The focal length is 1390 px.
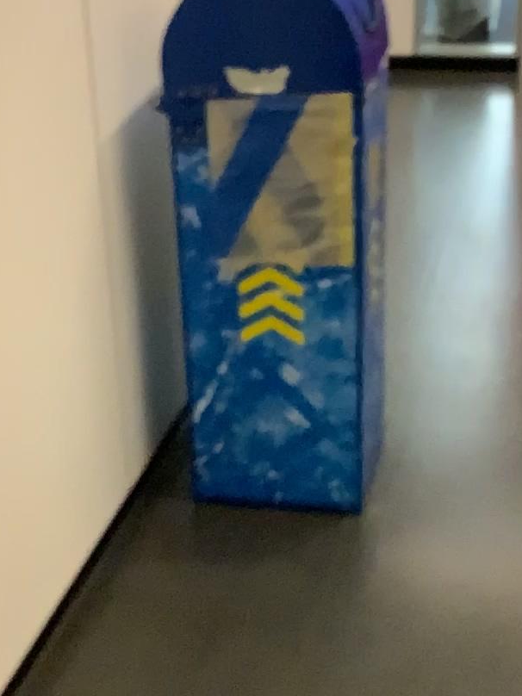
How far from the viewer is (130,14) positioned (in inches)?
104

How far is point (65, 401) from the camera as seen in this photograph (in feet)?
7.96

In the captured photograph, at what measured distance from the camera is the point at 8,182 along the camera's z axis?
2.13 meters

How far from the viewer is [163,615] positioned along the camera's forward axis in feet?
8.43

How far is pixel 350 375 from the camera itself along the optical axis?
275 centimetres

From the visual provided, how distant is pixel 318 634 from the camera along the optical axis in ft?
8.19

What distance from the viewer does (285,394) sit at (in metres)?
2.79

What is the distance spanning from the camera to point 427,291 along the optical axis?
3.95 m

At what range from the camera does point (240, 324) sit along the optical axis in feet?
9.03
